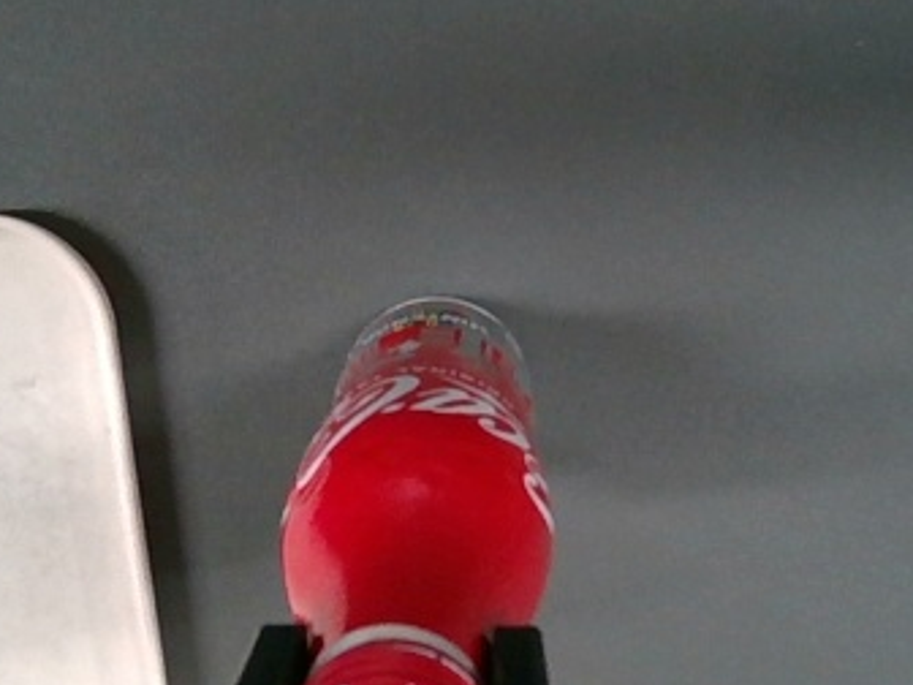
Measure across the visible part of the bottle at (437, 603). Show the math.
True span ≈ 3.9 cm
Endpoints: (289, 603), (539, 603)
Apparent span = 539 - 289 = 250 px
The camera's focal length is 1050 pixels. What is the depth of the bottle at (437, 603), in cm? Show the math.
Distance = focal length × true span / apparent span = 1050 × 3.9 / 250 = 16.4 cm
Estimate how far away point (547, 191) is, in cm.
29.0
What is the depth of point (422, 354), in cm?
22.5
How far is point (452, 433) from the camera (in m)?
0.177
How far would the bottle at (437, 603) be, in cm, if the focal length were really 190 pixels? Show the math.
Distance = focal length × true span / apparent span = 190 × 3.9 / 250 = 3.0 cm
